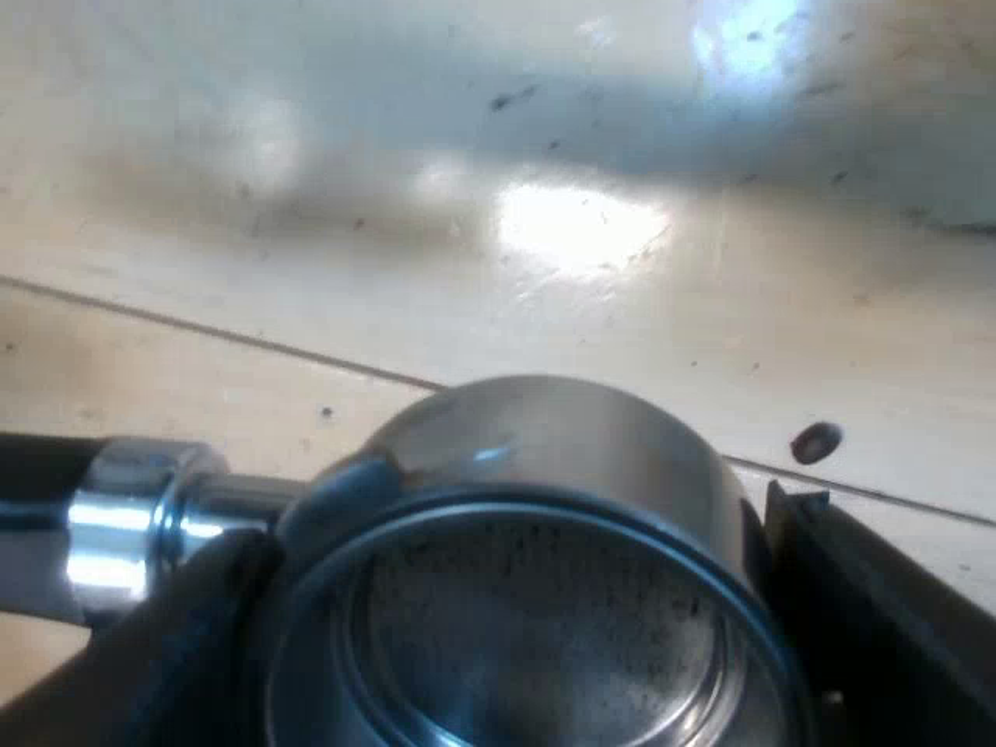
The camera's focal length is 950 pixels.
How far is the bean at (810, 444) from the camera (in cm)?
23.3
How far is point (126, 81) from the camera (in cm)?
26.4
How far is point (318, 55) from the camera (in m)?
0.242
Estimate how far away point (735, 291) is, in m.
0.229
